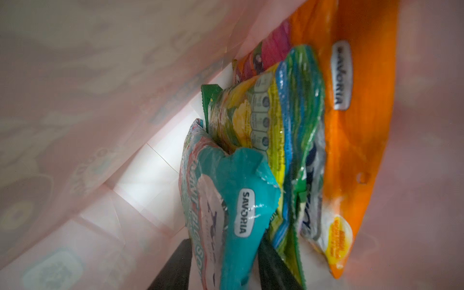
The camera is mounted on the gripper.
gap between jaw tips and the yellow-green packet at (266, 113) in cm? 7.6 centimetres
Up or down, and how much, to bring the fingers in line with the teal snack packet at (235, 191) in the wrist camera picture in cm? 4.0 centimetres up
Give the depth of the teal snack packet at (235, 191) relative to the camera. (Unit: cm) 7.3 centimetres
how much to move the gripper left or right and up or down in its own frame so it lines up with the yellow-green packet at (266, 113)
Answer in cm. 2.4 centimetres to the right, 6.6 centimetres up
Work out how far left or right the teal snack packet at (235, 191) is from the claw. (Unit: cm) 0.6 centimetres to the right
